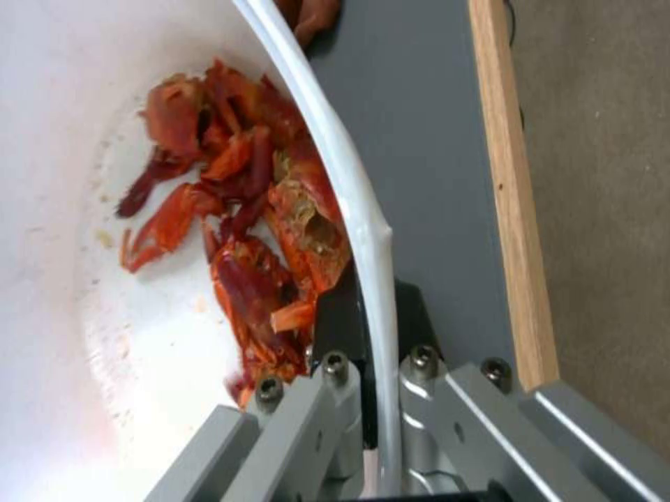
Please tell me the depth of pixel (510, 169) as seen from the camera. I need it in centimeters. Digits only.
21.0

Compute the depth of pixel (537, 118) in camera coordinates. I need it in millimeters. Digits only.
881

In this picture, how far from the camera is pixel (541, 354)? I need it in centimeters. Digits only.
19.0

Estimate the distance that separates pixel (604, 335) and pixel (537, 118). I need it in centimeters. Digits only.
43.0

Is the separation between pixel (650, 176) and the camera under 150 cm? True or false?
True.

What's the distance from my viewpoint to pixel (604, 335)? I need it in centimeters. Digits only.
72.1

